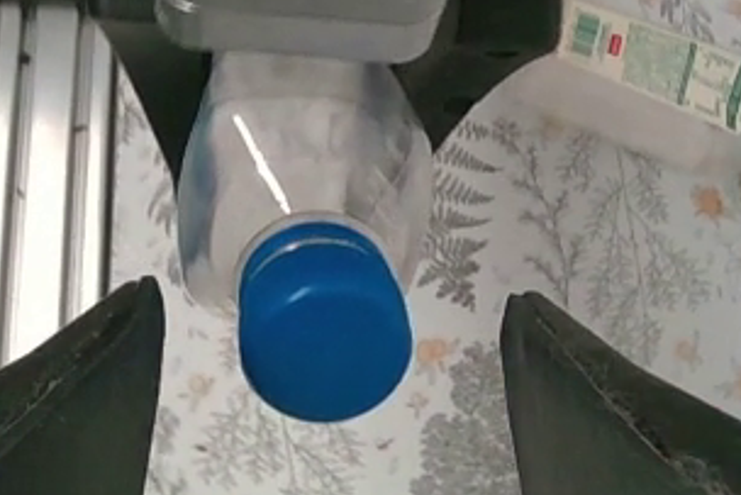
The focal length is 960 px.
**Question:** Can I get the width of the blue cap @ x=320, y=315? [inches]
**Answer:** around 1.2 inches

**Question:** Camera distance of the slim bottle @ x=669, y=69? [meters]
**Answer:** around 0.507 meters

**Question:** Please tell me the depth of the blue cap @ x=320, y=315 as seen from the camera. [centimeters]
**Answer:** around 16.2 centimeters

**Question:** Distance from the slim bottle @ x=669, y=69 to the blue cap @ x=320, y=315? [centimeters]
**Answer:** around 39.7 centimeters

